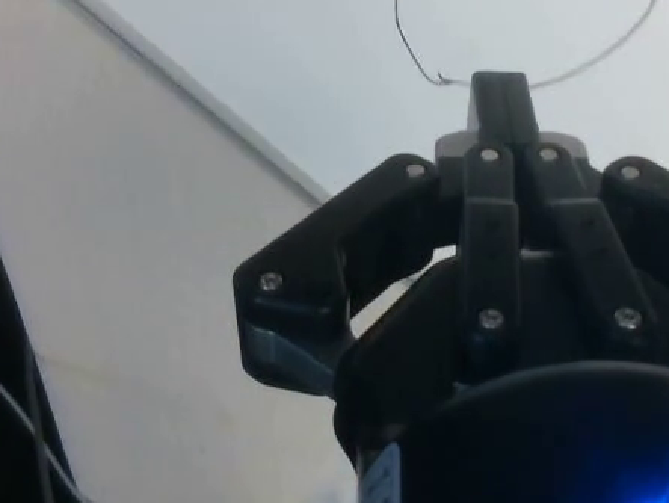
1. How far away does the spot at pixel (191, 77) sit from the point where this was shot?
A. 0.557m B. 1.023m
A
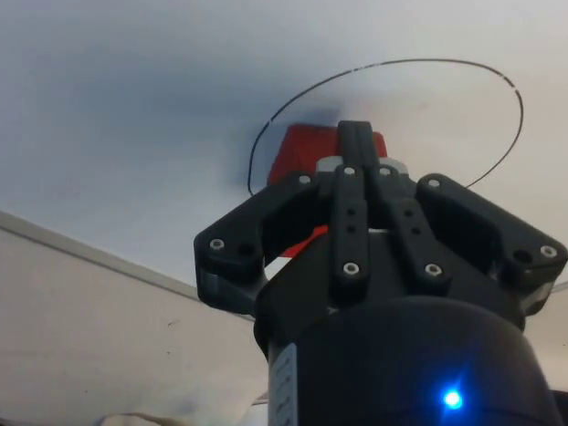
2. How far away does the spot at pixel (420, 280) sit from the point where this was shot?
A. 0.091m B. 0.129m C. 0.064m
B
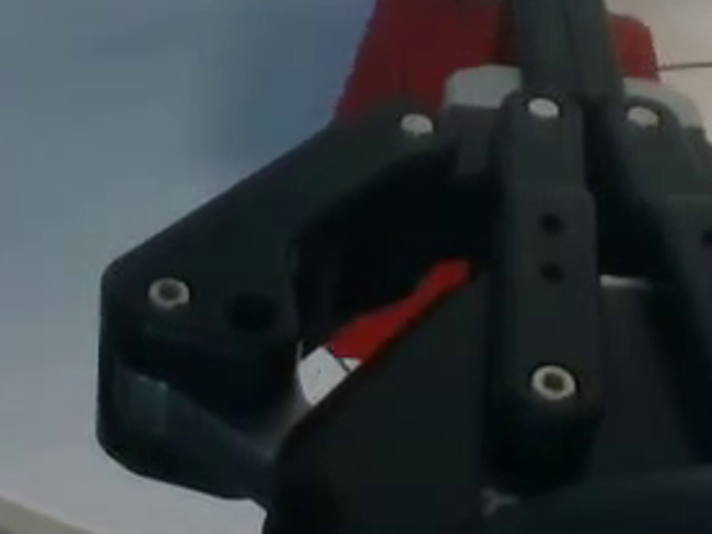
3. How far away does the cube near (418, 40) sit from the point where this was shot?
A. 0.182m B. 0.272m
B
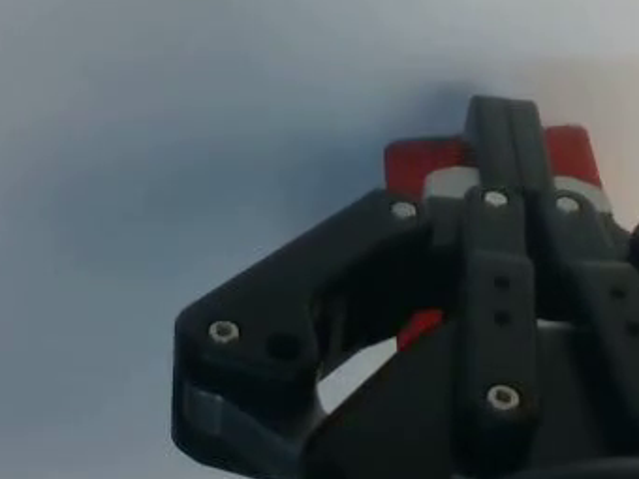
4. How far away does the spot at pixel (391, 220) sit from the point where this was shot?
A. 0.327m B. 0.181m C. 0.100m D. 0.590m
B
